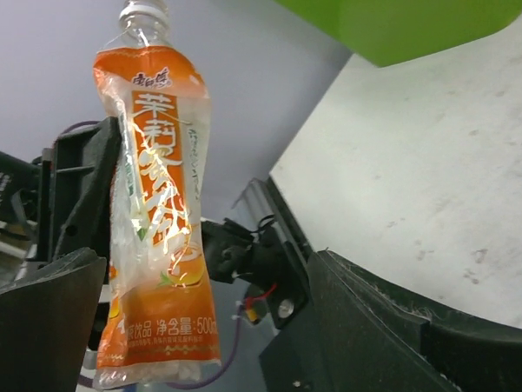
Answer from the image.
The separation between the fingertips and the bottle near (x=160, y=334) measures 1.4 inches.
